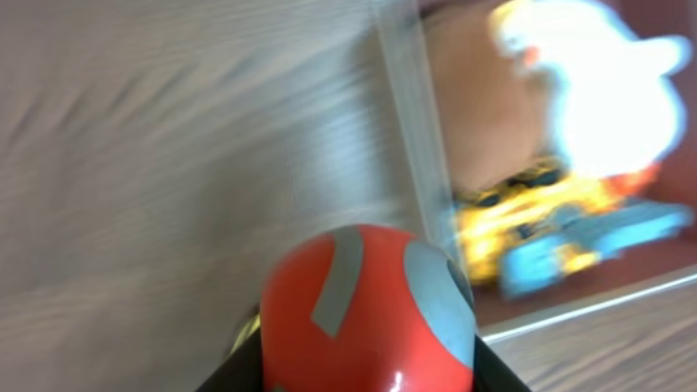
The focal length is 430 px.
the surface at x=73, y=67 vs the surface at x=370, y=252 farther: the surface at x=73, y=67
